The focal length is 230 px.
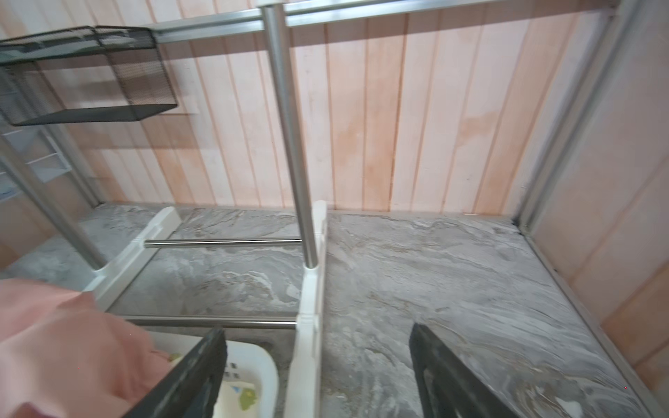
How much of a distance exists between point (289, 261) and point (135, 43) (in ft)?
1.506

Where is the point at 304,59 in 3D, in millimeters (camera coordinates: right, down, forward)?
(-33, -268, 456)

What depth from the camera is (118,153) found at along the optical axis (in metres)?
0.657

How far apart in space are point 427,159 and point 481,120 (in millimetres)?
112

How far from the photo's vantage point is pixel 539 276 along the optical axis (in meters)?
0.391

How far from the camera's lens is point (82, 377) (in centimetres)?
15.4

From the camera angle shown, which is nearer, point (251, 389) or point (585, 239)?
point (251, 389)

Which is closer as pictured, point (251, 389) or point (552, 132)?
point (251, 389)

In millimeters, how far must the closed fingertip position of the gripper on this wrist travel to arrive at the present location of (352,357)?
264

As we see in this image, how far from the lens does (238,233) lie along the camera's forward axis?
55.0cm

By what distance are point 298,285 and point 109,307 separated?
335 millimetres

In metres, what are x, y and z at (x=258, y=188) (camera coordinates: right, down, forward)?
(-0.167, -0.044, 0.621)

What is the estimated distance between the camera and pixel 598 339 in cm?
31.1

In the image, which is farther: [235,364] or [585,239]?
[585,239]

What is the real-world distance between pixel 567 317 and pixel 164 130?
855mm

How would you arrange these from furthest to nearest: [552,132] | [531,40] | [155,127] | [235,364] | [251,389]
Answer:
[155,127] → [552,132] → [531,40] → [235,364] → [251,389]

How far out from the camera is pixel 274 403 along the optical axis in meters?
0.200

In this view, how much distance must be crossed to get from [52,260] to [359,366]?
0.711m

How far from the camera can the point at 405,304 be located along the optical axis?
1.207ft

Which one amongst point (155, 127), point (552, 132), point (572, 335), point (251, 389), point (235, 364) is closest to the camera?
point (251, 389)

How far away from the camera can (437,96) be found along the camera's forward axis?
1.442 ft

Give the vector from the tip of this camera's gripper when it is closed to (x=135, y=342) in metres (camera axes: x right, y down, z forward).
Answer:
(-0.162, 0.061, 0.109)

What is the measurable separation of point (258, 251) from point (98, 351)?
1.065ft

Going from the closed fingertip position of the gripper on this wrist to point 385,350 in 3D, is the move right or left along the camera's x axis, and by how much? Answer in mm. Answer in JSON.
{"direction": "right", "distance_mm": 88}

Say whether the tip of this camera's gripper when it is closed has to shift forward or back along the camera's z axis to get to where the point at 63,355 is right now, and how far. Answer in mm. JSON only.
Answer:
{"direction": "forward", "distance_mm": 55}

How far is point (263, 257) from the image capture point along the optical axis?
0.476m

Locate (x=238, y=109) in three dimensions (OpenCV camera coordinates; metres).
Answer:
(-0.188, -0.205, 0.530)
